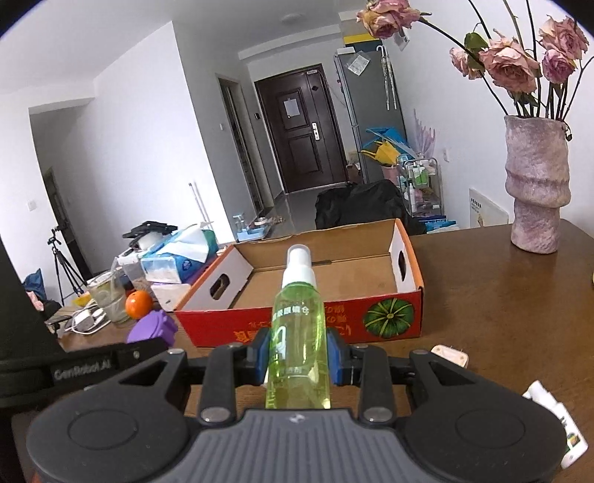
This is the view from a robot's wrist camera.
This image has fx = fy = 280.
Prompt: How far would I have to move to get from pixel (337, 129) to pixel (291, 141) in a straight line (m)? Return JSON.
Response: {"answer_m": 0.811}

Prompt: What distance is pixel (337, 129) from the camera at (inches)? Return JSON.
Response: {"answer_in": 163.1}

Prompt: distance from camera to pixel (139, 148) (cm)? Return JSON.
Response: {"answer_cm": 250.8}

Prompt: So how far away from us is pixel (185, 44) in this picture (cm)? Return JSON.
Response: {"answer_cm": 205.1}

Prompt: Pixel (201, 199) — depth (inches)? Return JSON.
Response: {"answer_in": 107.5}

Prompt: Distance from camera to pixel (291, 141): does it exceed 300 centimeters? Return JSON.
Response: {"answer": true}

